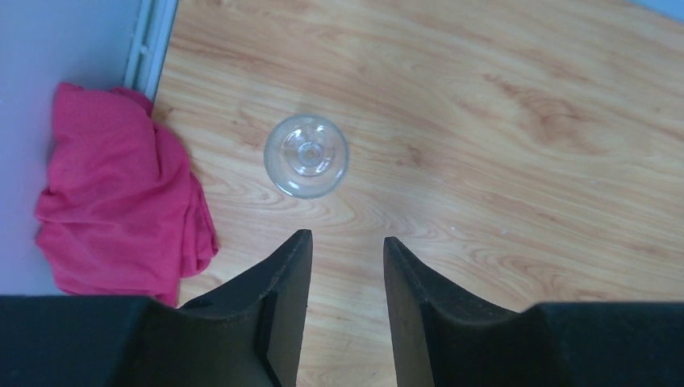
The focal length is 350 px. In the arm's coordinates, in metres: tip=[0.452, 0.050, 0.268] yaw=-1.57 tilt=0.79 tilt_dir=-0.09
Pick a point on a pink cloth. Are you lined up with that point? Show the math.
Pink cloth: pixel (127, 237)
Going straight down, the gripper lands at: (329, 193)
Offset right in the image ≈ -0.197 m
Offset up in the image ≈ -0.041 m
Image right, in the arm's axes = (cos(yaw), sin(yaw)) = (cos(-1.57), sin(-1.57)) = (0.001, -1.000)
Image up, in the arm's axes = (-sin(yaw), cos(yaw)) = (1.000, 0.001)
Move = offset right * image right + offset up * image up = -0.197 * (0.001, -1.000) + (-0.041) * (1.000, 0.001) = (-0.041, 0.197) m
Goal = tip + move = (0.452, 0.050) + (-0.041, 0.197) = (0.411, 0.247) m
Distance to move = sqrt((-0.041)^2 + 0.197^2) = 0.201 m
Lined up (within 0.02 m)? 0.201 >= 0.02, so no
